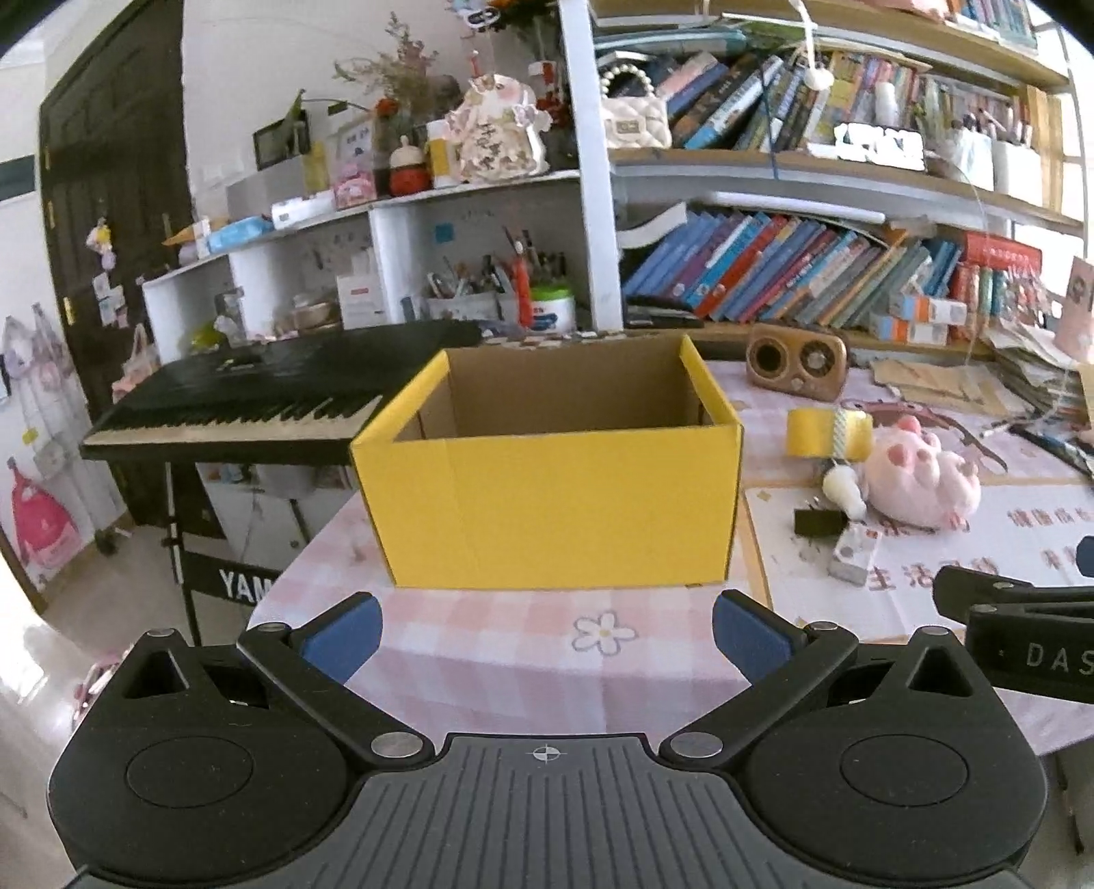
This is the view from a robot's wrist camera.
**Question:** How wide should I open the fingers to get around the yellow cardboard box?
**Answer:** 23.3 centimetres

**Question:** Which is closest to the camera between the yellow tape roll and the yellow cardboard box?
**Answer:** the yellow cardboard box

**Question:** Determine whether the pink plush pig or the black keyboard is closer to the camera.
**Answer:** the pink plush pig

